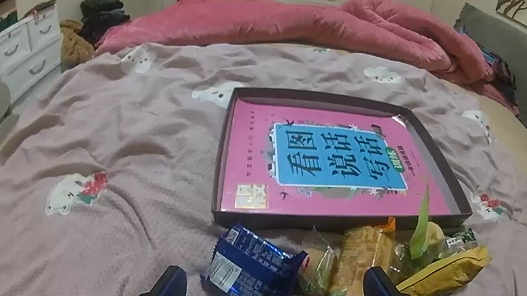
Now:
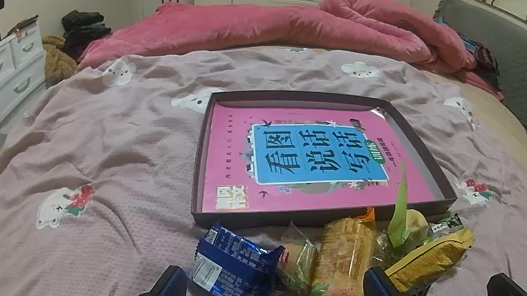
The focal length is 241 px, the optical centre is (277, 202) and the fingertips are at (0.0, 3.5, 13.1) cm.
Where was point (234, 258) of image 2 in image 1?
[255, 261]
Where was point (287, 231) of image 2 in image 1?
[308, 236]
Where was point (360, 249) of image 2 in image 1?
[380, 259]
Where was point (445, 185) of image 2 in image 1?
[462, 198]
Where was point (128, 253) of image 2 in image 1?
[142, 247]
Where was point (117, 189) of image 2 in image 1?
[132, 179]
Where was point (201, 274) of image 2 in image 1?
[218, 274]
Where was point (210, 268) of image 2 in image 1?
[228, 269]
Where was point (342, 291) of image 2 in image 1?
out of view
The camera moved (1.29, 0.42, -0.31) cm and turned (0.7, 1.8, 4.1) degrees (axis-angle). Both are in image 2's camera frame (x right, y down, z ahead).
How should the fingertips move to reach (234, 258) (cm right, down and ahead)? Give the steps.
Same point in image 1: (255, 261)
Lens distortion: small
Corrected for the turn = (255, 261) rotated by (-0.7, -1.8, -4.1) degrees = (252, 266)
Parallax in x = 252 − 234 = 18 px
Pixels from centre = 252 − 277 = -25 px
Depth = (focal length × move right − pixels from centre × move ahead) / parallax = (241 × 1.29 − (-25) × (-0.31)) / 18 = (310.89 − 7.75) / 18 = 303.14 / 18 = 16.8 cm
Right of the camera = (x − centre x) × depth / focal length = (234 − 277) × 16.8 / 241 = -3.0 cm
Down from the camera = (y − centre y) × depth / focal length = (258 − 202) × 16.8 / 241 = 3.9 cm
Offset = (right, down, depth) − fingertips = (-3.0, 3.9, 16.8) − (0.0, 3.5, 13.1) = (-3.0, 0.4, 3.7) cm
Between the fingers? no
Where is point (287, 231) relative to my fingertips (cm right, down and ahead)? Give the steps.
Same point in image 1: (308, 236)
Lens distortion: small
Corrected for the turn = (308, 236) rotated by (-0.7, -1.8, -4.1) degrees = (303, 237)
Parallax in x = 303 − 287 = 16 px
Pixels from centre = 303 − 277 = 26 px
Depth = (focal length × move right − pixels from centre × move ahead) / parallax = (241 × 1.29 − 26 × (-0.31)) / 16 = (310.89 − (-8.06)) / 16 = 318.95 / 16 = 19.9 cm
Right of the camera = (x − centre x) × depth / focal length = (287 − 277) × 19.9 / 241 = 0.8 cm
Down from the camera = (y − centre y) × depth / focal length = (231 − 202) × 19.9 / 241 = 2.4 cm
Offset = (right, down, depth) − fingertips = (0.8, 2.4, 19.9) − (0.0, 3.5, 13.1) = (0.8, -1.1, 6.8) cm
Between the fingers? no
